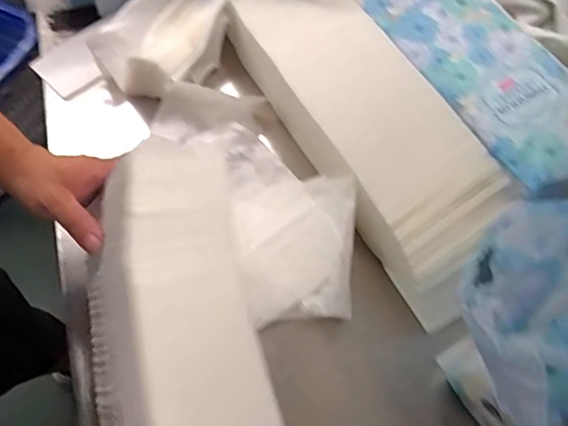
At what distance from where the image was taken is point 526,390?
1.318 feet

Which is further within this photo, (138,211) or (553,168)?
(553,168)

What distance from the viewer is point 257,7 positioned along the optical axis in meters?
0.662

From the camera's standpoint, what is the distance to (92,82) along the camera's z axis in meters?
0.689

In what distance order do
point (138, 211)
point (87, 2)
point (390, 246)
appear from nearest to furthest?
point (138, 211) < point (390, 246) < point (87, 2)

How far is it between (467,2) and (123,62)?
0.455 metres

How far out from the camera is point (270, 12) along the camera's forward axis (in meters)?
0.664

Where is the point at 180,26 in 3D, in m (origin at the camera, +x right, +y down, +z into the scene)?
(-0.137, -0.247, 0.666)

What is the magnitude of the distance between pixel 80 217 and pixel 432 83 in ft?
1.416

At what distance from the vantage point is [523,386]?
0.402 m

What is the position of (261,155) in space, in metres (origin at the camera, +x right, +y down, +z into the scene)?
(-0.028, -0.073, 0.640)

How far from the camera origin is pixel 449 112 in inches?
23.61

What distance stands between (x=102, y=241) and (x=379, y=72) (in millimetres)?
400

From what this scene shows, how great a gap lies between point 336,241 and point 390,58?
0.253m

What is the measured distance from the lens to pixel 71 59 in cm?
68.9

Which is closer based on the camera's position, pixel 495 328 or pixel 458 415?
pixel 495 328

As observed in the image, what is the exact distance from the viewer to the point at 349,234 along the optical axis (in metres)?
0.555

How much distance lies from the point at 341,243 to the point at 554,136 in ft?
0.883

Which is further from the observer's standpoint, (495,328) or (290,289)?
(290,289)

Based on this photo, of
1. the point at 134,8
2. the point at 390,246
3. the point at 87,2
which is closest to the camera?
the point at 390,246

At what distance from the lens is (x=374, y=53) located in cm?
64.3

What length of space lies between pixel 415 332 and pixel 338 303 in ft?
0.352

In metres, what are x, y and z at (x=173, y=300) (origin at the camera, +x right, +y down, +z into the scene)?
(-0.077, 0.061, 0.350)
